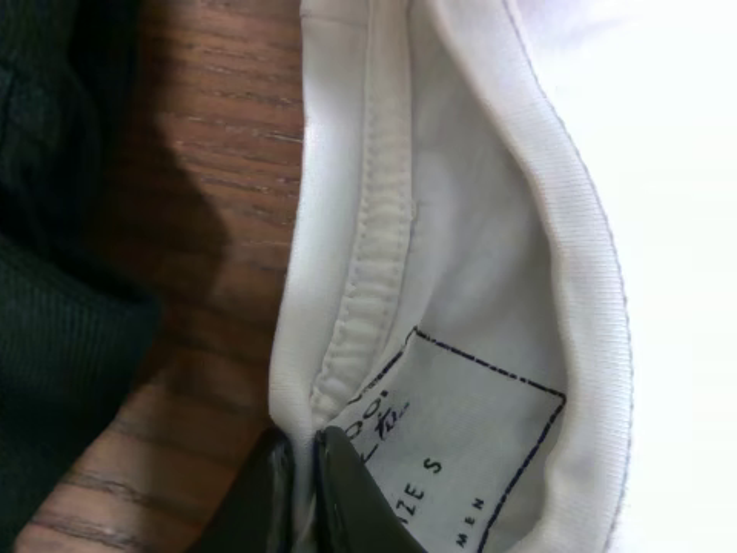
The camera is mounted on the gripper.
Query: Find the gripper displacement, left-right and up-down in the camera view, that aligns it with the white fabric seen at [598, 135]. Measure in centimetres.
Result: 6.1 centimetres right and 5.4 centimetres up
Query: How far does the hand have to reach forward to get level with the white fabric seen at [598, 135] in centimetres?
Result: 3.3 centimetres
